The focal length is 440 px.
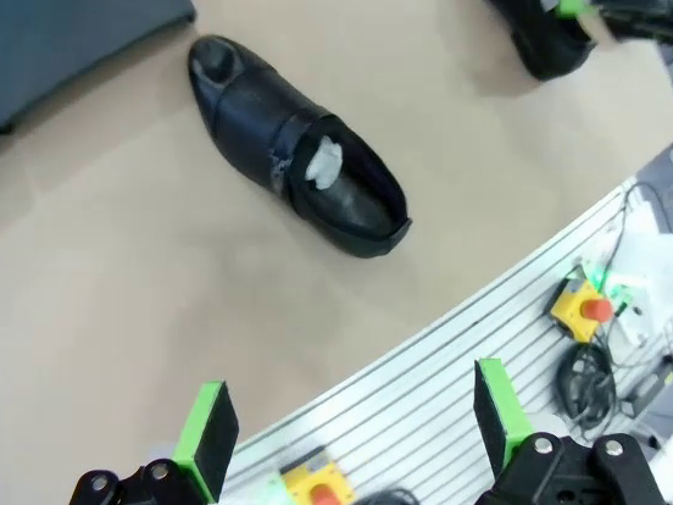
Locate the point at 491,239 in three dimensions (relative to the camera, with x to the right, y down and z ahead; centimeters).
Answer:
(18.1, -1.5, 49.5)

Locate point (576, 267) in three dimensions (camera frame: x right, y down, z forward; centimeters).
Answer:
(41.4, 2.6, 69.0)

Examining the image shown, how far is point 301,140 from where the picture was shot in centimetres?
35.2

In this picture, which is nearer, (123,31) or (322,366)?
(123,31)

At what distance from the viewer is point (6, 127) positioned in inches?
13.79

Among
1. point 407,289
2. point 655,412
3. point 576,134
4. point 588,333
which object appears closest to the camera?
point 407,289

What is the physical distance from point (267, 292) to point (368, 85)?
9.60 inches

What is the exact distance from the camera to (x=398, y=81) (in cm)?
46.7

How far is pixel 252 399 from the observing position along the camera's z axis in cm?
42.6

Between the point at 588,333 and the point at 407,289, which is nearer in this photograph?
the point at 407,289

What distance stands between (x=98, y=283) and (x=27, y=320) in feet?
0.30

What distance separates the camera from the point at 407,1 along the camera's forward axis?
47.2 centimetres

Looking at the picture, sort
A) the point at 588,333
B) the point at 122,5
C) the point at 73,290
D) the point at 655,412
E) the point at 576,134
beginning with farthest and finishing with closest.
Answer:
1. the point at 655,412
2. the point at 588,333
3. the point at 576,134
4. the point at 73,290
5. the point at 122,5

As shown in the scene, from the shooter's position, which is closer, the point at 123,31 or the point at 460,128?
the point at 123,31

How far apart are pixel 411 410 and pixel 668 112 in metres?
0.67

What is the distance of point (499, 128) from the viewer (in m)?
0.50

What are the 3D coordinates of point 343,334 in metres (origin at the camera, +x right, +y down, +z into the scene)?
(0.007, 0.084, 0.450)

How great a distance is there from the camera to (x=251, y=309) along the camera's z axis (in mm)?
427

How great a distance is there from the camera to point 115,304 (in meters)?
0.39

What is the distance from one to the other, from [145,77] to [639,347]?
92.8 cm

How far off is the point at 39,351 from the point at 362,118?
1.367ft

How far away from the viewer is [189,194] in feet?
1.35

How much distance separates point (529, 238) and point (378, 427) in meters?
0.34
